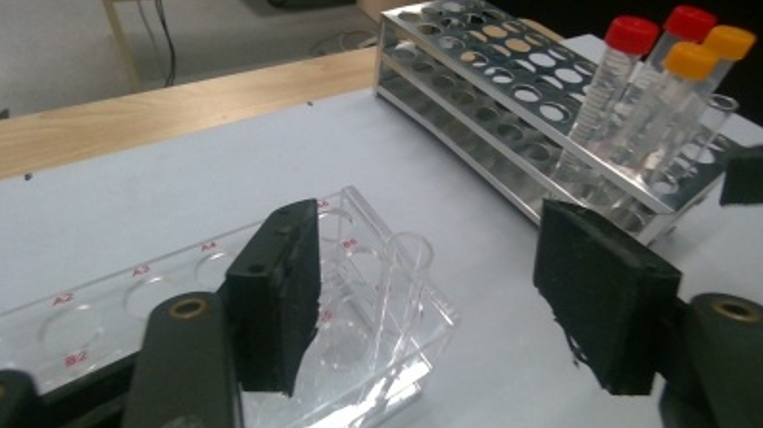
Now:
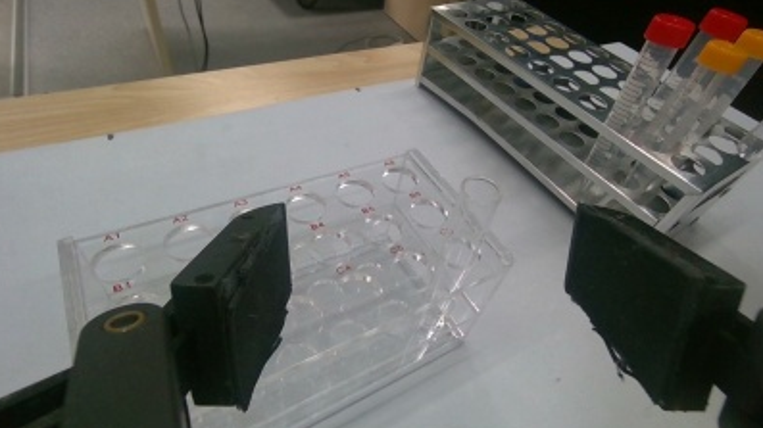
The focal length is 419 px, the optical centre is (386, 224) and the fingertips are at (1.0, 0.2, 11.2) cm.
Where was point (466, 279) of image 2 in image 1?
[405, 345]
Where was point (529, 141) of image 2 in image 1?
[493, 153]
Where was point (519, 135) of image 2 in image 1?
[482, 147]
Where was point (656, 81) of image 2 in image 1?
[624, 84]
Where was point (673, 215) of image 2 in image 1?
[648, 234]
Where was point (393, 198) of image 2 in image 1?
[326, 247]
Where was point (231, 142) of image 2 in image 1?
[167, 174]
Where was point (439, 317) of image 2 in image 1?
[388, 377]
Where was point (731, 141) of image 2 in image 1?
[705, 148]
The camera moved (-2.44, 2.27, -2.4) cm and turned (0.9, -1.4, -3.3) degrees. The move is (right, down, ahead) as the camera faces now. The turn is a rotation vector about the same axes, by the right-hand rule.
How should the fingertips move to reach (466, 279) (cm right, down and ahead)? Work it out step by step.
In image 1: (405, 345)
Lens distortion: small
With the camera's turn undone = (405, 345) rotated by (-0.9, 1.4, 3.3) degrees = (408, 354)
Shift in y = 354 - 279 = 75 px
Pixels from centre = 354 - 224 = 130 px
Depth = (focal length * move down - pixels from centre * move ahead) / shift = (419 * 2.27 - 130 * (-2.4)) / 75 = (951.13 - (-312)) / 75 = 1263.13 / 75 = 16.8 cm
Right of the camera = (x - centre x) * depth / focal length = (466 - 386) * 16.8 / 419 = 3.2 cm
Down from the camera = (y - centre y) * depth / focal length = (279 - 224) * 16.8 / 419 = 2.2 cm
Offset = (right, down, depth) - fingertips = (3.2, 2.2, 16.8) - (1.0, 0.2, 11.2) = (2.2, 2.0, 5.6) cm
Would closing now pinch that exact spot? no
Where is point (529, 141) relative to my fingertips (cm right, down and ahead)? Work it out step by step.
In image 1: (493, 153)
Lens distortion: small
With the camera's turn undone = (493, 153) rotated by (-0.9, 1.4, 3.3) degrees = (507, 166)
Shift in y = 166 - 141 = 25 px
Pixels from centre = 166 - 224 = -58 px
Depth = (focal length * move down - pixels from centre * move ahead) / shift = (419 * 2.27 - (-58) * (-2.4)) / 25 = (951.13 - 139.2) / 25 = 811.93 / 25 = 32.5 cm
Right of the camera = (x - centre x) * depth / focal length = (529 - 386) * 32.5 / 419 = 11.1 cm
Down from the camera = (y - centre y) * depth / focal length = (141 - 224) * 32.5 / 419 = -6.4 cm
Offset = (right, down, depth) - fingertips = (11.1, -6.4, 32.5) - (1.0, 0.2, 11.2) = (10.1, -6.6, 21.3) cm
Would closing now pinch that exact spot? no
